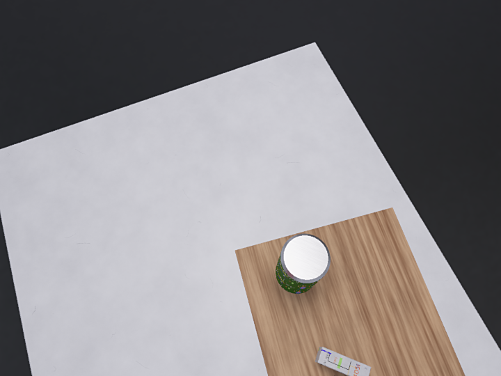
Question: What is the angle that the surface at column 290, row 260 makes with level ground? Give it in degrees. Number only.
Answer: 0

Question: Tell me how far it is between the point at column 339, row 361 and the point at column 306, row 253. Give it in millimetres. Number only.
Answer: 171

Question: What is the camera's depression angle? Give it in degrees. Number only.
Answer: 68

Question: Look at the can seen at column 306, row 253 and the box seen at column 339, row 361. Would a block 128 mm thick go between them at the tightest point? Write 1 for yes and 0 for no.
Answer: 0

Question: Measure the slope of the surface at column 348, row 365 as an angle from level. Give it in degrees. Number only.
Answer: 0

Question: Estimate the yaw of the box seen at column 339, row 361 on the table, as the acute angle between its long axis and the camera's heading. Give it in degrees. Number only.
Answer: 69

